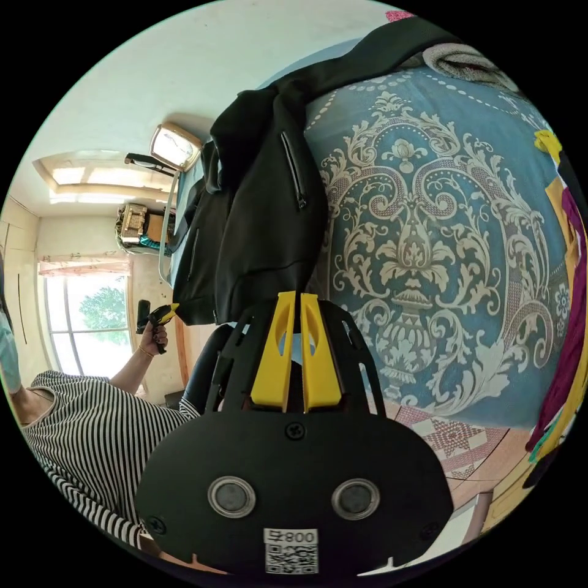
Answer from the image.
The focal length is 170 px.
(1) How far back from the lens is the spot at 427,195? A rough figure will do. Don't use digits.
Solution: Five inches.
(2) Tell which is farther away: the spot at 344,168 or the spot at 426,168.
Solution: The spot at 344,168.
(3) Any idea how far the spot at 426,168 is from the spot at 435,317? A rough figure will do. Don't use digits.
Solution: Six inches.
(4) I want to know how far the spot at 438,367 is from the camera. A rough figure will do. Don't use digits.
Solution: Five inches.
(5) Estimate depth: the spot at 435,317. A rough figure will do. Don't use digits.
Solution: Five inches.
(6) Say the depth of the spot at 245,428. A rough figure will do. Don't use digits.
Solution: Two inches.
